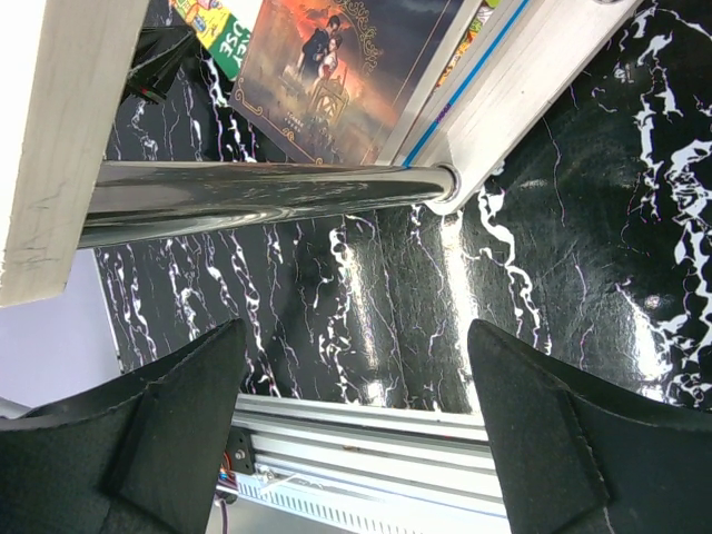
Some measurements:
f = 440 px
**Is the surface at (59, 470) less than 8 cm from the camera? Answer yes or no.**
Yes.

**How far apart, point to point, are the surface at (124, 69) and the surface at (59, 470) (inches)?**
About 3.5 in.

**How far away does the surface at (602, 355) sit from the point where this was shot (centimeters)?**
About 35.1 cm.

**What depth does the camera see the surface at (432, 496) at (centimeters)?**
About 46.9 cm.

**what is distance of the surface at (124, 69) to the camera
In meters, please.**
About 0.103 m.

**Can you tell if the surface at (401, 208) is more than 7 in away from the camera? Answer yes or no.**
Yes.

